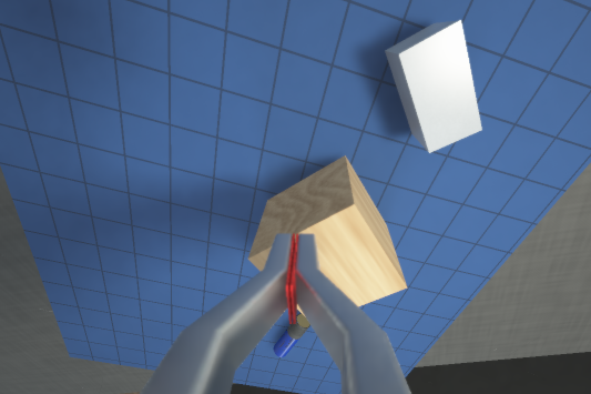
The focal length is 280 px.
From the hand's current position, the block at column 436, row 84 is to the right.
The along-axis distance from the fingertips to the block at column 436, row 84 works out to four centimetres.
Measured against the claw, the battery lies left.
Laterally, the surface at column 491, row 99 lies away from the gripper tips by ten centimetres to the right.
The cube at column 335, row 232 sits two centimetres from the gripper's fingertips.
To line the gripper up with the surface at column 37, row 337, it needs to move twenty-seven centimetres to the left.
